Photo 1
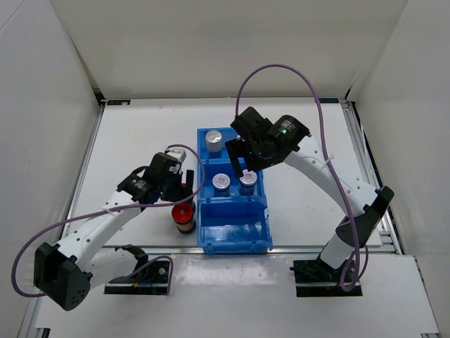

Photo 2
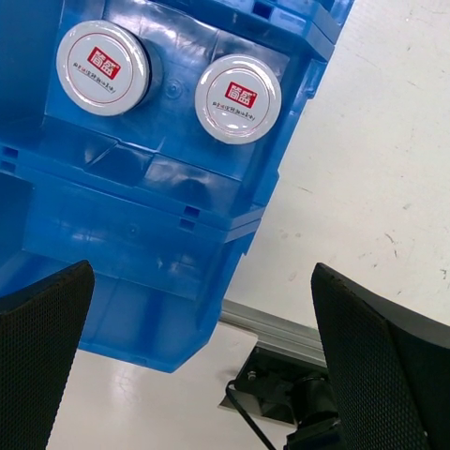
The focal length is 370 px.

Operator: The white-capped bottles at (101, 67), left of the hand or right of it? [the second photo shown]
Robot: Left.
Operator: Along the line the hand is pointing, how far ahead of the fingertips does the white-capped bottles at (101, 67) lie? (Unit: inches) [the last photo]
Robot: 6.3 in.
